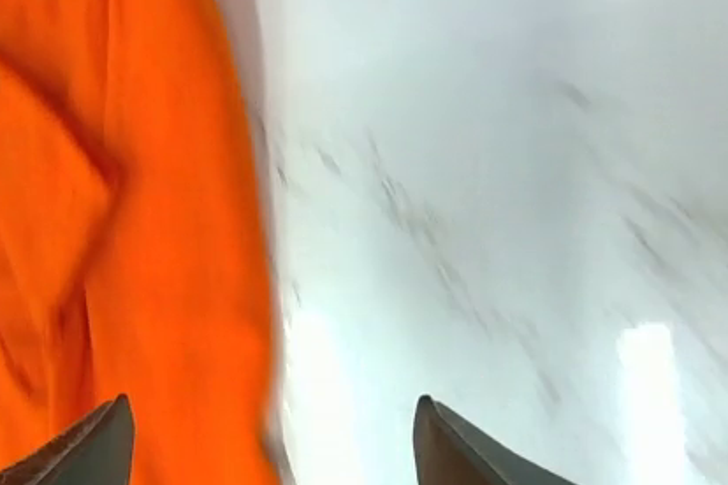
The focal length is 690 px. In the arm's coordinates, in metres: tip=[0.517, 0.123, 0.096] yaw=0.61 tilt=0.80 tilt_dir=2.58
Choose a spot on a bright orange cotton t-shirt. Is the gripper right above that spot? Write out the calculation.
Bright orange cotton t-shirt: at (27, 150)
Going straight down, the gripper lands at: (364, 354)
Gap right in the picture ≈ -0.114 m
Gap up in the picture ≈ 0.067 m
Picture right, in the arm's axes = (cos(yaw), sin(yaw)) = (cos(0.61), sin(0.61)) = (0.820, 0.573)
Picture up, in the arm's axes = (-sin(yaw), cos(yaw)) = (-0.573, 0.820)
Move = gap right · picture right + gap up · picture up = -0.114 · (0.820, 0.573) + 0.067 · (-0.573, 0.820) = (-0.132, -0.010) m
Target = tip + move = (0.517, 0.123) + (-0.132, -0.010) = (0.385, 0.113) m
Distance to move = √((-0.132)² + (-0.010)²) = 0.132 m
Lined up (within 0.02 m)? 0.132 ≥ 0.02, so no
